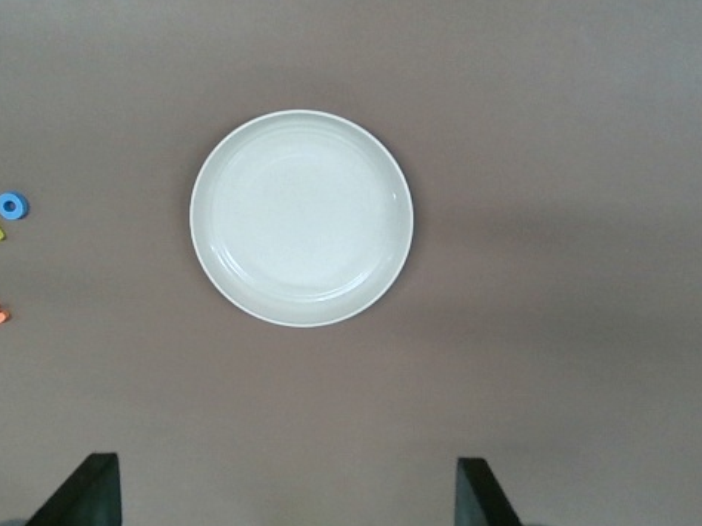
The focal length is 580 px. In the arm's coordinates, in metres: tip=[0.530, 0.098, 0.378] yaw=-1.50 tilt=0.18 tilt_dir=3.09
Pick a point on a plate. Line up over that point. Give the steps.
Plate: pixel (302, 206)
Going straight down, the gripper lands at: (323, 207)
Gap right in the image ≈ -0.018 m
Gap up in the image ≈ 0.000 m
Image right, in the arm's axes = (cos(yaw), sin(yaw)) = (cos(-1.50), sin(-1.50)) = (0.071, -0.997)
Image up, in the arm's axes = (-sin(yaw), cos(yaw)) = (0.997, 0.071)
Move = gap right × image right + gap up × image up = -0.018 × (0.071, -0.997) + 0.000 × (0.997, 0.071) = (-0.001, 0.018) m
New position = tip + move = (0.530, 0.098) + (-0.001, 0.018) = (0.529, 0.116) m
Length of the move = √((-0.001)² + 0.018²) = 0.018 m
Lined up already (within 0.02 m)? 0.018 < 0.02, so yes
